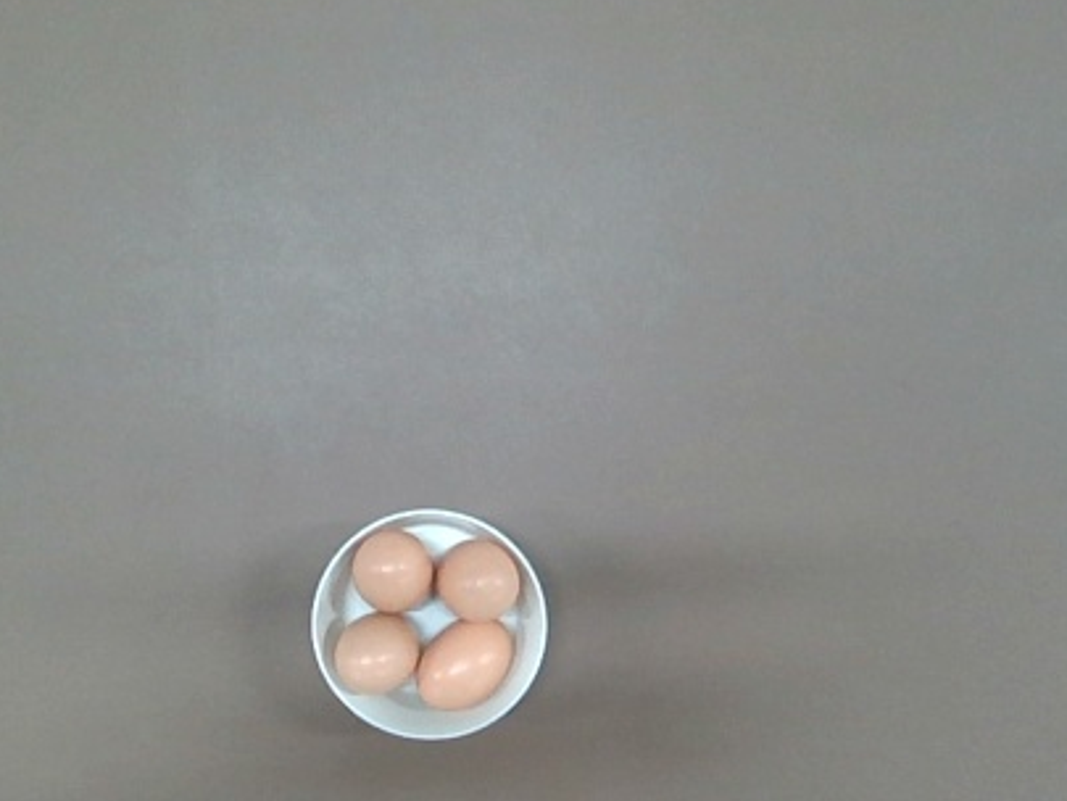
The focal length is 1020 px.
> If only a small saucer is free to put one down on, which would fit on it less easily, the egg seen at <465, 665> or the bowl seen at <396, 712>?
The bowl.
> If I'm setting the bowl seen at <396, 712> down, will it need more room than the egg seen at <465, 665>?
Yes.
